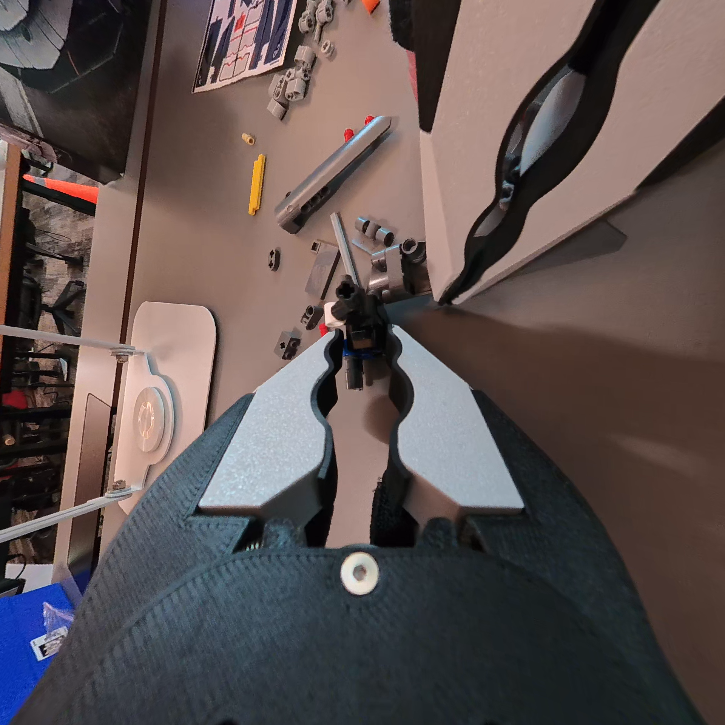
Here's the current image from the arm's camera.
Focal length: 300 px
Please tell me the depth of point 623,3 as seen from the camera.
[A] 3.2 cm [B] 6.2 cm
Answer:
B
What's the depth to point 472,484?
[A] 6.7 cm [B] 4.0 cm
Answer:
A
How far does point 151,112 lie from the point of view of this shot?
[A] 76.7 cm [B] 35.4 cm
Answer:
B
